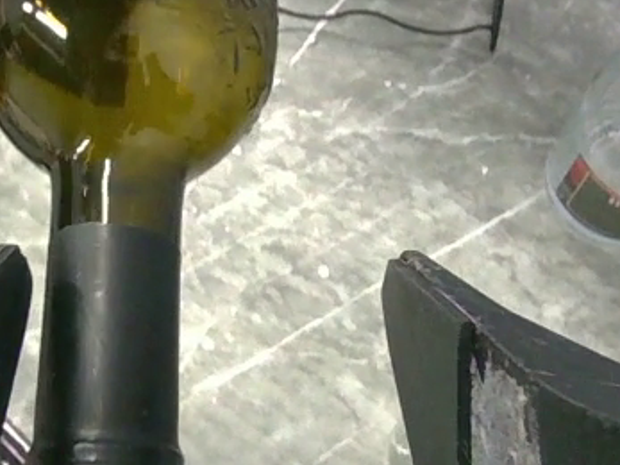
Q: I'm trying to figure out if the point at (x=410, y=113) or the point at (x=81, y=190) is closer to the camera. Which?
A: The point at (x=81, y=190).
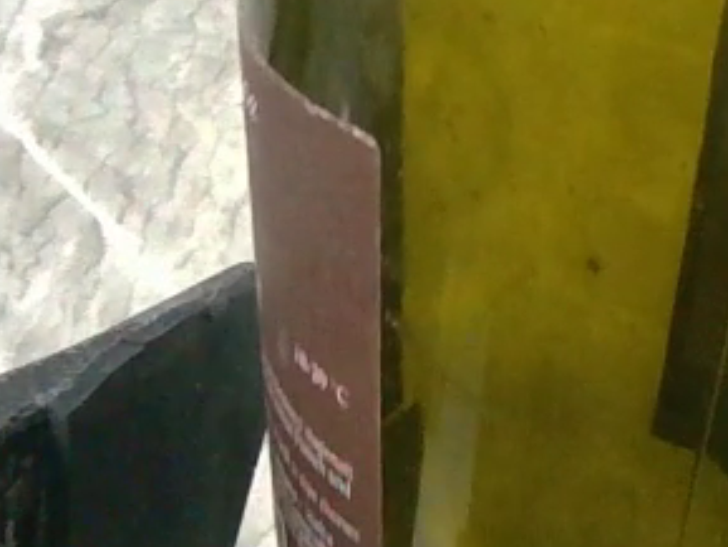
Q: I'm trying to figure out if the point at (x=137, y=258) or the point at (x=336, y=99) is closer to the camera. Which?
A: The point at (x=336, y=99).
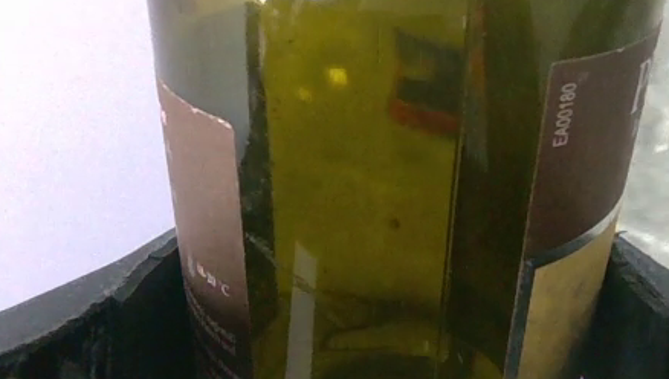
Q: I'm trying to figure out if the point at (x=446, y=378) or the point at (x=20, y=72) is closer to the camera. Which?
A: The point at (x=446, y=378).
